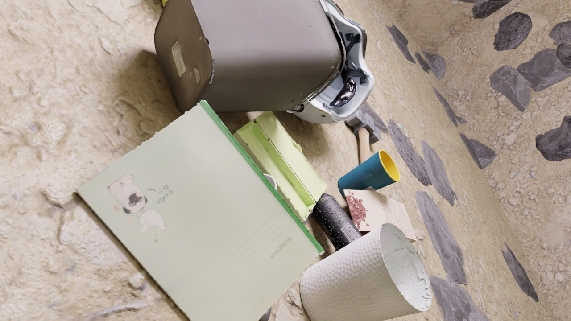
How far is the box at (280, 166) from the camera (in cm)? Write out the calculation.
Edges: (243, 125), (312, 212)
True size ≈ 19.3 cm
Apparent size = sqrt((312 - 243)^2 + (212 - 125)^2) = 111 px
Focal length ≈ 410 px
Distance = focal length * true size / apparent size = 410 * 19.3 / 111 = 71.3 cm
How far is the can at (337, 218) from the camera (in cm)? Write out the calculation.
Edges: (322, 194), (352, 241)
True size ≈ 10.1 cm
Apparent size = sqrt((352 - 322)^2 + (241 - 194)^2) = 56 px
Distance = focal length * true size / apparent size = 410 * 10.1 / 56 = 73.9 cm
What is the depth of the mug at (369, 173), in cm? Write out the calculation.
Edges: (339, 190), (394, 163)
True size ≈ 13.8 cm
Apparent size = sqrt((394 - 339)^2 + (190 - 163)^2) = 61 px
Distance = focal length * true size / apparent size = 410 * 13.8 / 61 = 92.8 cm
